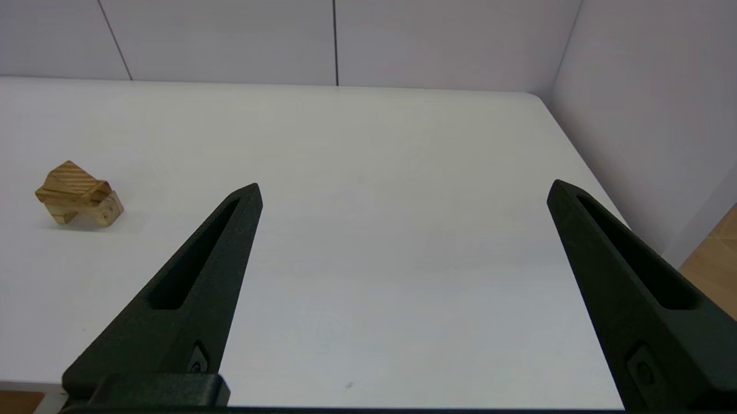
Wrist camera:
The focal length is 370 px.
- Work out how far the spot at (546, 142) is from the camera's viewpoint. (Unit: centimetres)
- about 50.9 cm
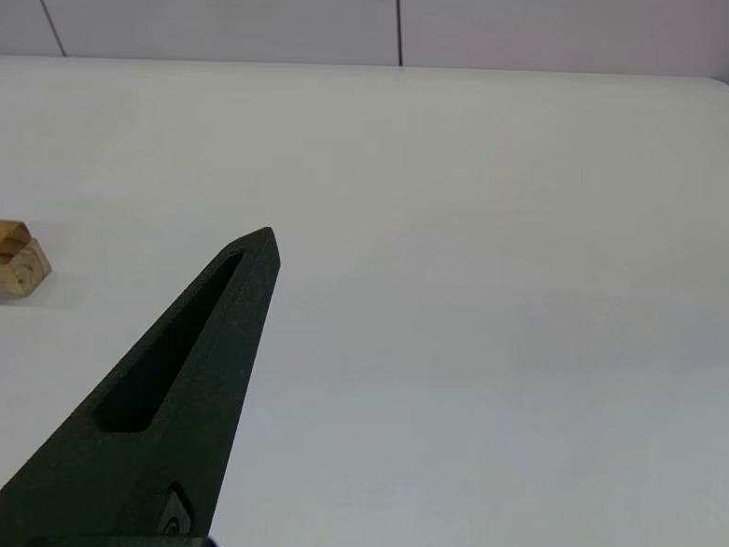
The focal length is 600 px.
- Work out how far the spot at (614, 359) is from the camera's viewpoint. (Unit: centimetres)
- about 31.7 cm
